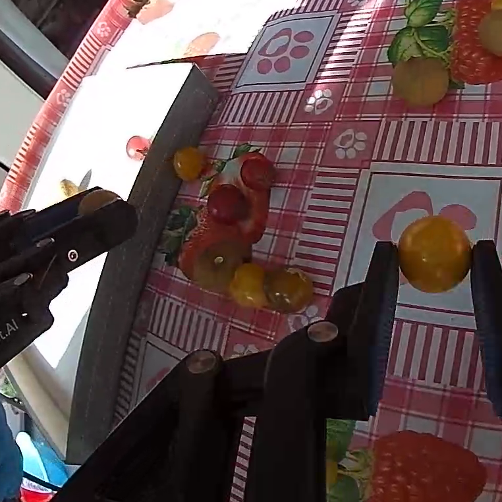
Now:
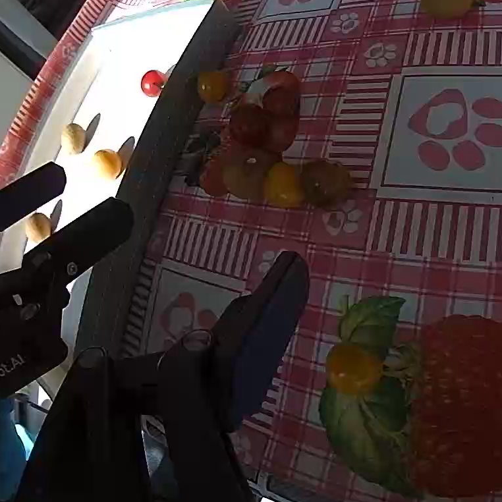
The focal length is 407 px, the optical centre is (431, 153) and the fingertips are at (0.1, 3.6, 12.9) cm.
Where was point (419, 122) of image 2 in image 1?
[384, 229]
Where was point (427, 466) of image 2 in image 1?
out of view
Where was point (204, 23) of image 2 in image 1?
[182, 92]
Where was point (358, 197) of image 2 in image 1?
[320, 304]
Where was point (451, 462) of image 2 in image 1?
out of view
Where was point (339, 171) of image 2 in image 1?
[300, 281]
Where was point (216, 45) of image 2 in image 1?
[194, 115]
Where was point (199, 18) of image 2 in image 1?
[178, 86]
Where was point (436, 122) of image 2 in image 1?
[401, 229]
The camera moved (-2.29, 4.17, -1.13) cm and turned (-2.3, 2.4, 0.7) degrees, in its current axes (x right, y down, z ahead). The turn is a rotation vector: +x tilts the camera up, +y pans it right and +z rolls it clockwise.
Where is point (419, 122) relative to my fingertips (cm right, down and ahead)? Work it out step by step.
Match in image 1: (384, 229)
Lens distortion: small
Without the rotation = (384, 229) rotated by (2.3, -2.4, -0.7) degrees = (368, 213)
Disparity in y = 213 - 122 = 91 px
Pixels from centre = 213 - 153 = 60 px
Depth = (focal length × move down - pixels from centre × move ahead) / disparity = (407 × 4.17 - 60 × (-1.13)) / 91 = (1697.19 - (-67.8)) / 91 = 1764.99 / 91 = 19.4 cm
Right of the camera = (x - centre x) × depth / focal length = (419 - 431) × 19.4 / 407 = -0.6 cm
Down from the camera = (y - centre y) × depth / focal length = (122 - 153) × 19.4 / 407 = -1.5 cm
From the fingertips = (right, down, depth) - fingertips = (-0.6, -1.5, 19.4) - (0.1, 3.6, 12.9) = (-0.7, -5.1, 6.5) cm
Is that point where the fingertips would close? no
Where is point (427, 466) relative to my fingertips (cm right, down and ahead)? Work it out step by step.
Match in image 1: out of view, so can't triangulate
Depth ≈ 12.0 cm
Right of the camera ≈ -0.2 cm
Down from the camera ≈ 11.8 cm
From the fingertips = (right, down, depth) - fingertips = (-0.2, 11.8, 12.0) - (0.1, 3.6, 12.9) = (-0.3, 8.2, -0.9) cm
Is that point where the fingertips would close? no
